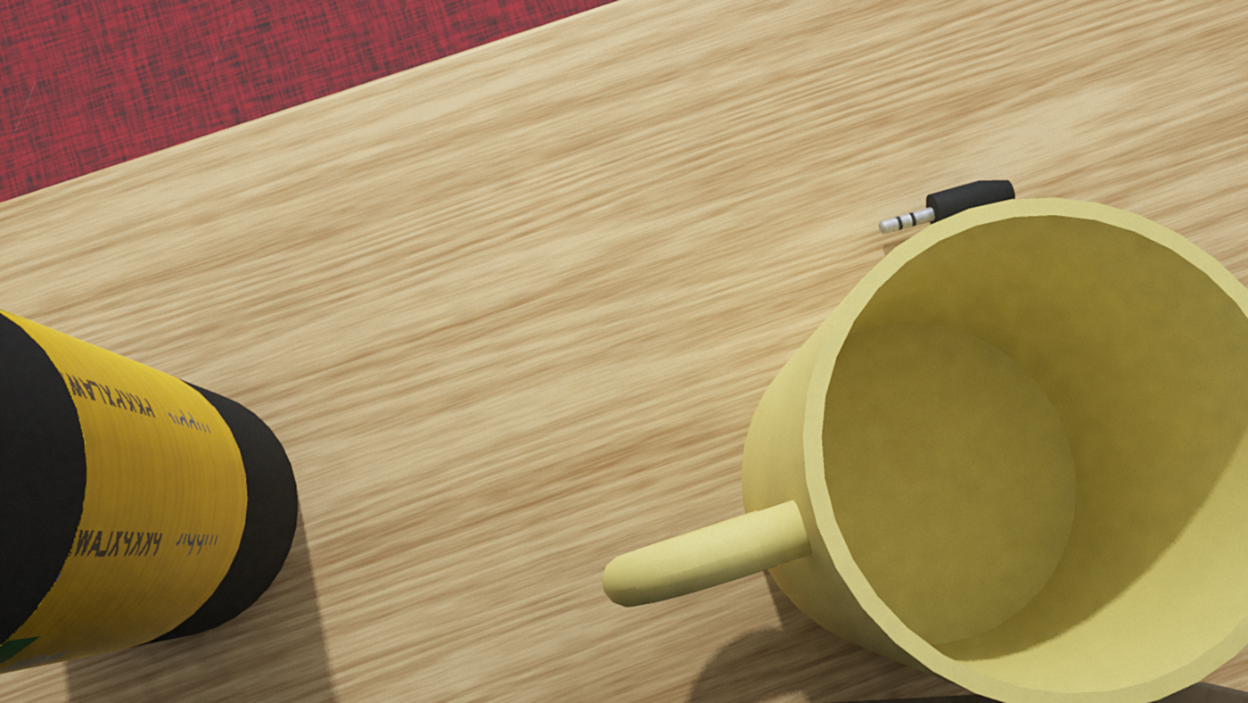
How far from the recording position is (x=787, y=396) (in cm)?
22.1

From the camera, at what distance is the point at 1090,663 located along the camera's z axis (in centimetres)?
20.9

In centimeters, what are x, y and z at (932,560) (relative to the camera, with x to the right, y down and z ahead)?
(7.4, 5.0, 28.0)

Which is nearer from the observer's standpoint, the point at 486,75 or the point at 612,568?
the point at 612,568

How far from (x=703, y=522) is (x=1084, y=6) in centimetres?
16.8

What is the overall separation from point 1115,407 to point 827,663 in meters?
0.089

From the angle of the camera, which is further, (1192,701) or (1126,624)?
(1192,701)

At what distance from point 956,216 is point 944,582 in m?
0.115

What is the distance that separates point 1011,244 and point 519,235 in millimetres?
127

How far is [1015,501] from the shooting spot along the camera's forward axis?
0.926 feet

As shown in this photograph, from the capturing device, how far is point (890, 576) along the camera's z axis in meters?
0.279

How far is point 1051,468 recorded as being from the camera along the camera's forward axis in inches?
11.17

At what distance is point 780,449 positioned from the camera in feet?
0.712

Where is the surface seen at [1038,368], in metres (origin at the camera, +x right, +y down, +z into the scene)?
(0.099, 0.004, 0.280)

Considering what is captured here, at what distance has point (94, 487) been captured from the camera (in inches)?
6.88

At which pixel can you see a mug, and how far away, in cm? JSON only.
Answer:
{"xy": [1006, 462], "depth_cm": 28.4}

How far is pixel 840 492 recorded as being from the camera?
0.283 m

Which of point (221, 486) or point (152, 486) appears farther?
point (221, 486)
